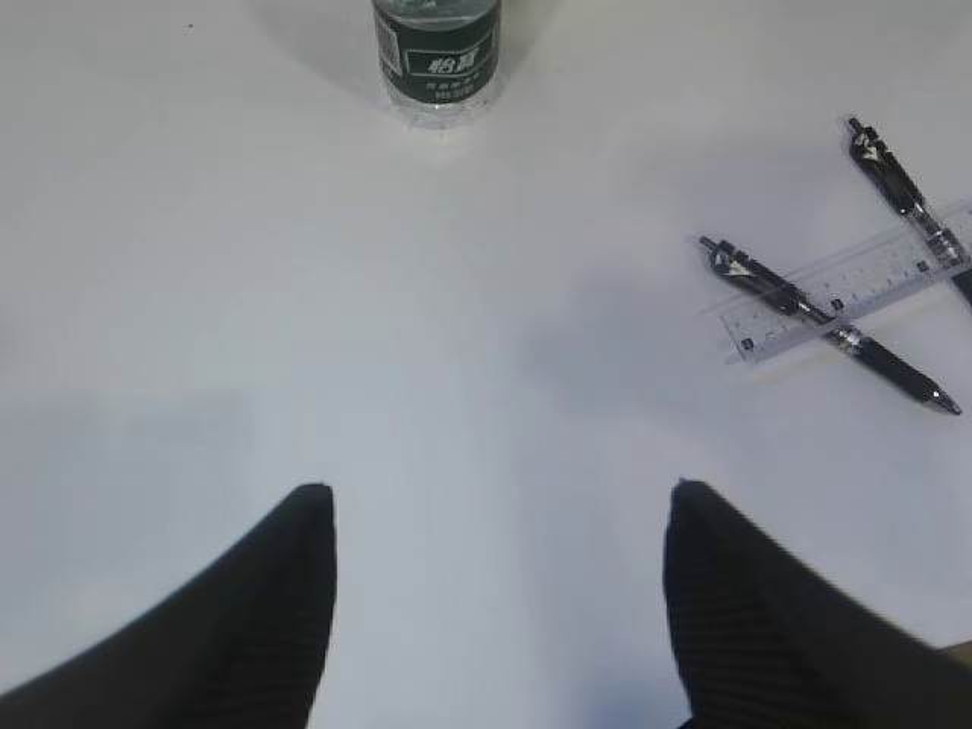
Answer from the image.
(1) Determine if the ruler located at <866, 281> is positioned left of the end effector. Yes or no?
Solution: No.
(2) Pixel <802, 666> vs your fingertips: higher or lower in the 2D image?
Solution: Lower.
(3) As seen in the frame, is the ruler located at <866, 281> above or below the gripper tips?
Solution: Above.
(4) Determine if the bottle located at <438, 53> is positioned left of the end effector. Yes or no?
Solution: Yes.
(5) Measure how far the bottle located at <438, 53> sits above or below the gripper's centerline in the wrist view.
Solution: 0.072 metres up.
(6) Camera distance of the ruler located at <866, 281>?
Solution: 0.383 metres.
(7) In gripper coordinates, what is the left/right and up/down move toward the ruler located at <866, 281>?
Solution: 0.189 metres right, 0.037 metres down.
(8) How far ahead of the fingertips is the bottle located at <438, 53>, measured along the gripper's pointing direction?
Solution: 0.254 metres.
